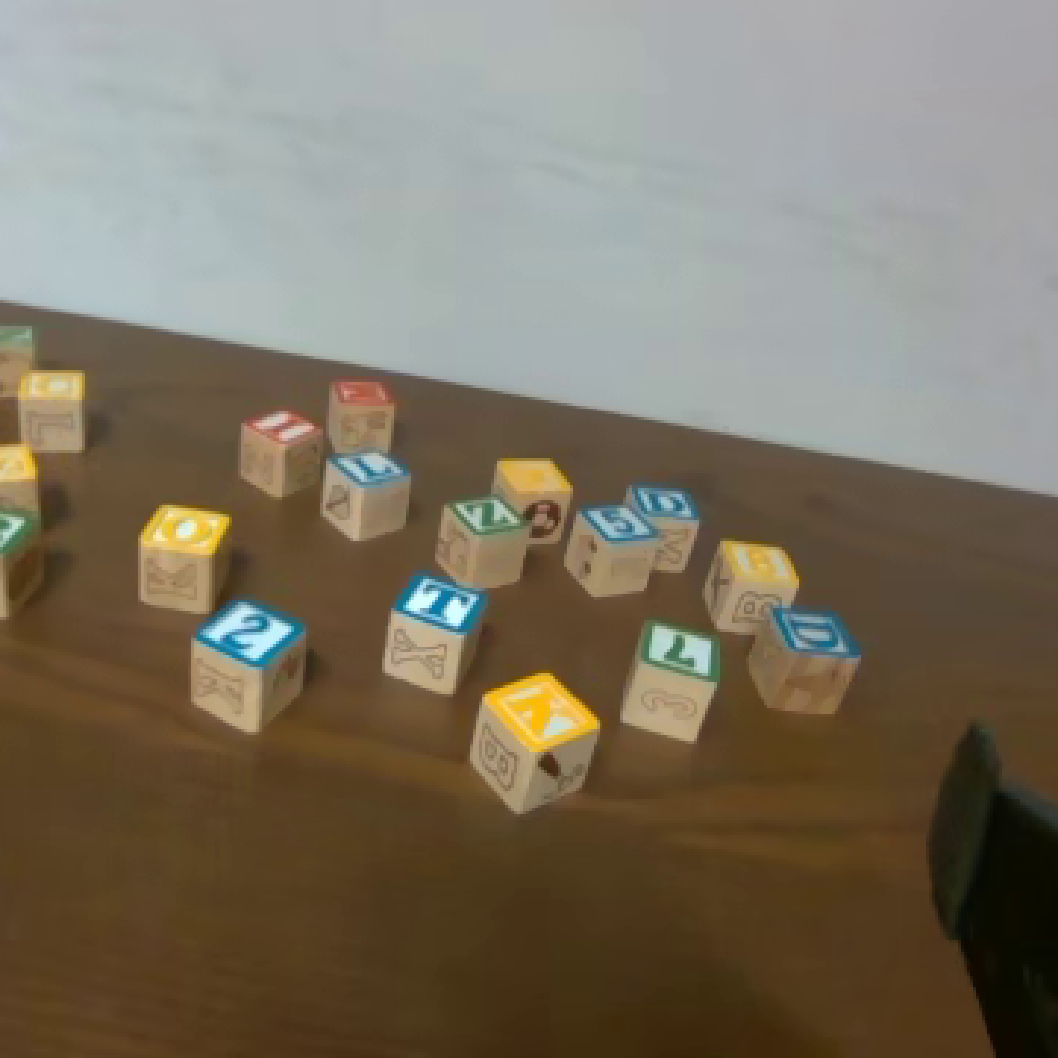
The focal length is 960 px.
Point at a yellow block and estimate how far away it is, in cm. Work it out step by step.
Pixel: (183, 530)
Edge pixels: (147, 523), (225, 536)
Span in the image = sqrt((225 - 147)^2 + (536 - 523)^2) = 79 px
Physical span ≈ 3.1 cm
Depth = focal length * physical span / span in the image = 960 * 3.1 / 79 = 37.7 cm
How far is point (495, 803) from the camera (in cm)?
32.0
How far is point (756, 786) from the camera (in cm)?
34.5
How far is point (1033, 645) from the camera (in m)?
0.450
